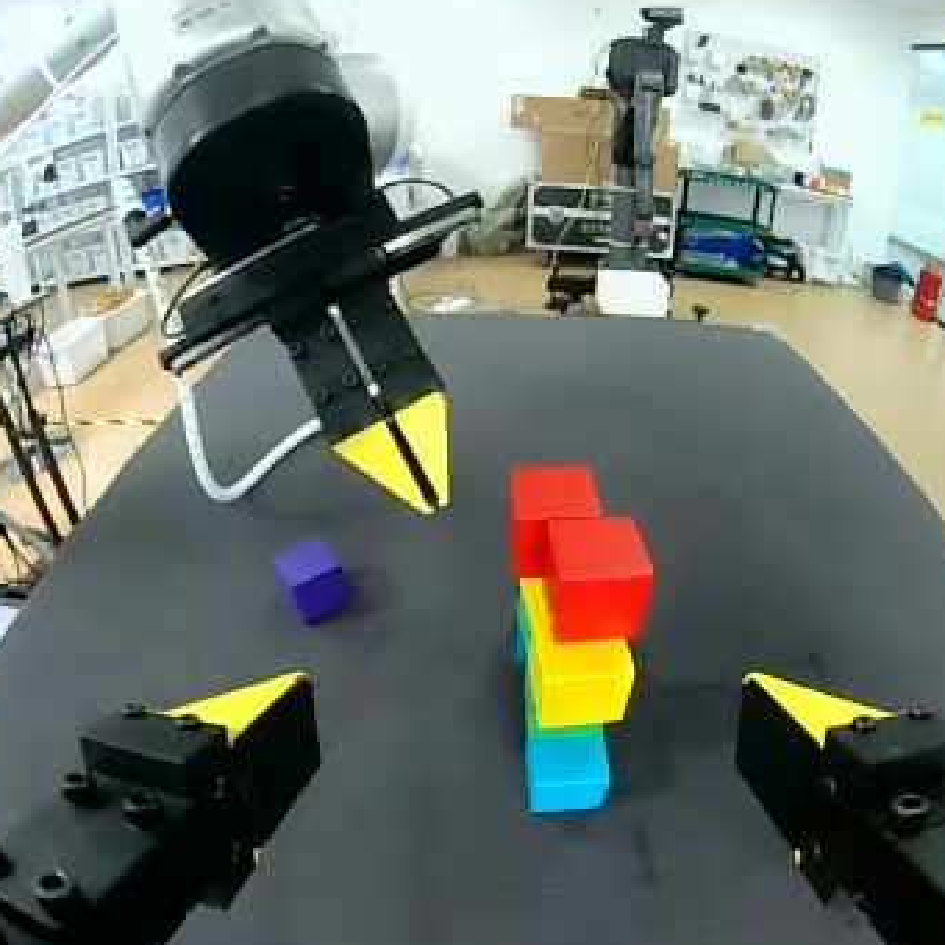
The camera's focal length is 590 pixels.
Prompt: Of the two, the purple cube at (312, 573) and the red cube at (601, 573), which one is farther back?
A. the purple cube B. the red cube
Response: A. the purple cube

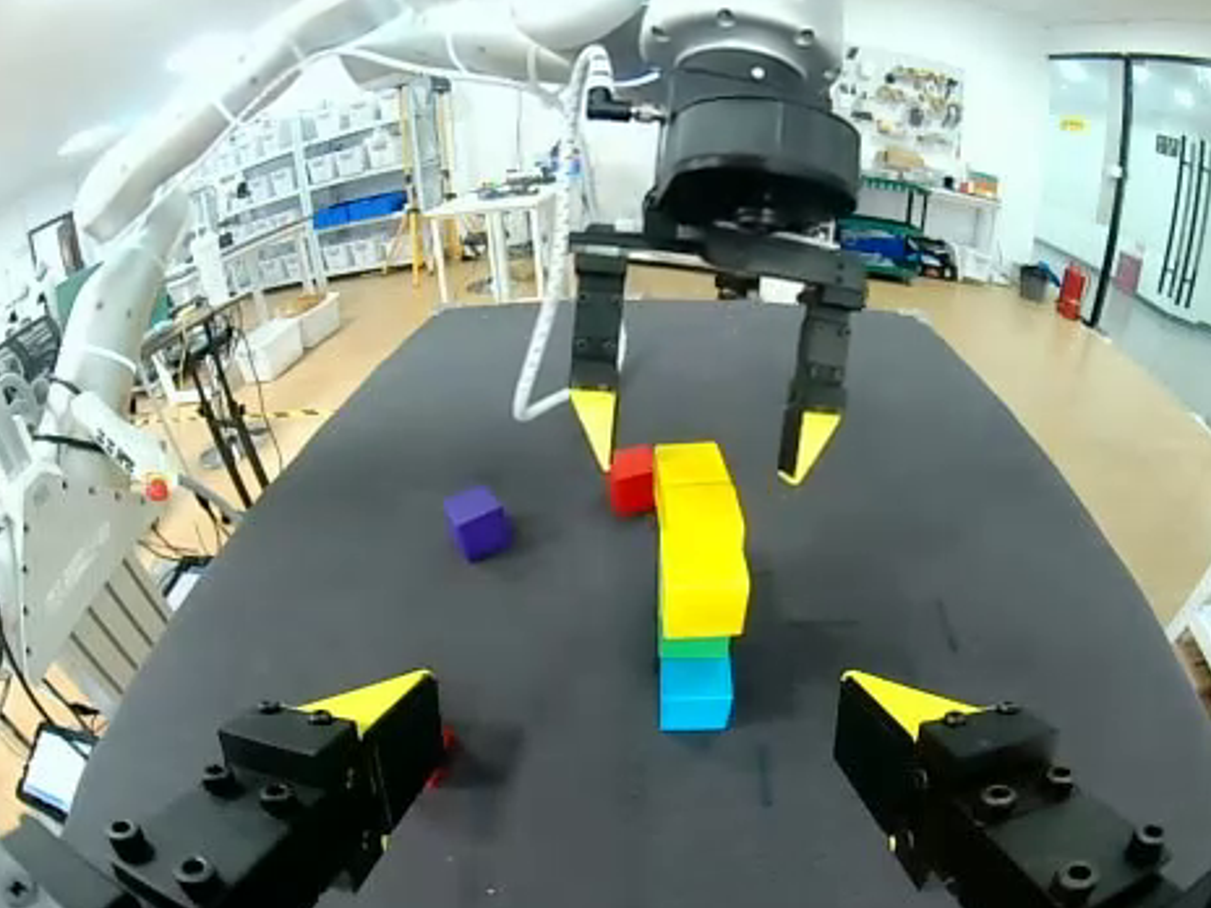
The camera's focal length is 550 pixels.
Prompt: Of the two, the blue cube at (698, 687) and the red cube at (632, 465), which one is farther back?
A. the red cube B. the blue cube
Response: A. the red cube

